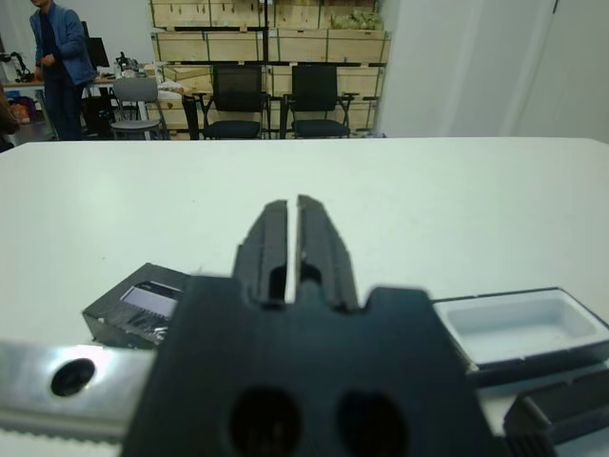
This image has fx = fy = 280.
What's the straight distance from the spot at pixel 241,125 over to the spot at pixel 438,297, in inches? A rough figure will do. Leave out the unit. 91
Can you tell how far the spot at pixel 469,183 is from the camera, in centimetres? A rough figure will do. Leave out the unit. 42
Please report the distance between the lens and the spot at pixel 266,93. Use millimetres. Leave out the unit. 2353
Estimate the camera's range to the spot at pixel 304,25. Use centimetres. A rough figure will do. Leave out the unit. 248
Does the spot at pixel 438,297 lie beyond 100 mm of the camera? Yes.
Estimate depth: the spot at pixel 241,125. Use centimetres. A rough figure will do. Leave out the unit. 230
